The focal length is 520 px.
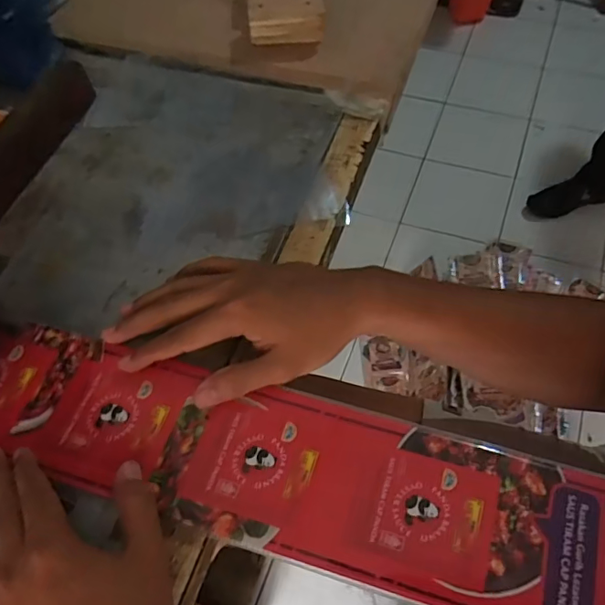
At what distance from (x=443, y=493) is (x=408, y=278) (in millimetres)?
162

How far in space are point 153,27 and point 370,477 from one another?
53.2 centimetres

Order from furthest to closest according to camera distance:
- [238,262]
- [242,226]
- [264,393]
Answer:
1. [242,226]
2. [238,262]
3. [264,393]

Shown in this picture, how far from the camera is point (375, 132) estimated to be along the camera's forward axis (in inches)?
20.94

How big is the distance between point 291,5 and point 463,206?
51.00 inches

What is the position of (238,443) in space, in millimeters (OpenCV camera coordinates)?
(-43, 96, 338)

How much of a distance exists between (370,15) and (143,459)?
0.544 m

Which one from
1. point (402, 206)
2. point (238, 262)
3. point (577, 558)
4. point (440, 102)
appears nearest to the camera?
point (577, 558)

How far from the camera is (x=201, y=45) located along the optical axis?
0.589 m

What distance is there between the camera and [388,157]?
72.09 inches

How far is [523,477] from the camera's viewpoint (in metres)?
0.314

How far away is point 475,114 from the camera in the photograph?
6.707 ft

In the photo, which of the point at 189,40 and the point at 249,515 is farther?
the point at 189,40

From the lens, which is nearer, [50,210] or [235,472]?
[235,472]

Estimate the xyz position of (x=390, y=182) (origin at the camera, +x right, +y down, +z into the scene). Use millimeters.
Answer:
(295, -381, 1769)

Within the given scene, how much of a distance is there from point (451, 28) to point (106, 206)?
2225 millimetres

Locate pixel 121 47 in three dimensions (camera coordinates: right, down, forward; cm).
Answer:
(-19.7, -27.2, 61.3)

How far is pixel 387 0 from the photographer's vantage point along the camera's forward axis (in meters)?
0.663

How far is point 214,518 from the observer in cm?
30.9

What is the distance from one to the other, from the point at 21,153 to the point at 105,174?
0.309 ft

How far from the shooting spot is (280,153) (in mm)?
507

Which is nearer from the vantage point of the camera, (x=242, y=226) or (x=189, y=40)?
(x=242, y=226)

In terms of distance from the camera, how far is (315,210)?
1.517 ft
